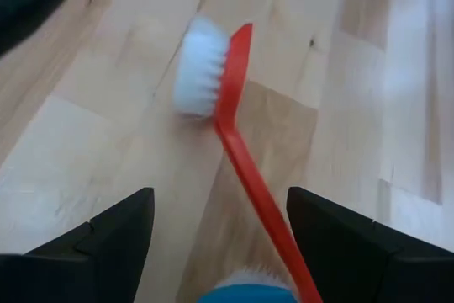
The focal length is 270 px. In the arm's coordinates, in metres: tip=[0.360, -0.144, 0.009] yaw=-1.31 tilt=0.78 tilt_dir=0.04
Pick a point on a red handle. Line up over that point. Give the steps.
Red handle: at (250, 182)
Spot straight below the gripper: (211, 211)
Offset right in the picture ≈ 0.012 m
Offset up in the picture ≈ 0.008 m
Picture right, in the arm's axes = (cos(yaw), sin(yaw)) = (cos(-1.31), sin(-1.31)) = (0.258, -0.966)
Picture up, in the arm's axes = (-sin(yaw), cos(yaw)) = (0.966, 0.258)
Move = offset right × picture right + offset up × picture up = 0.012 × (0.258, -0.966) + 0.008 × (0.966, 0.258) = (0.011, -0.010) m
Target = tip + move = (0.360, -0.144) + (0.011, -0.010) = (0.371, -0.154) m
Length of the move = √(0.011² + (-0.010)²) = 0.015 m
Lined up before moving (within 0.02 m)? 0.015 < 0.02, so yes
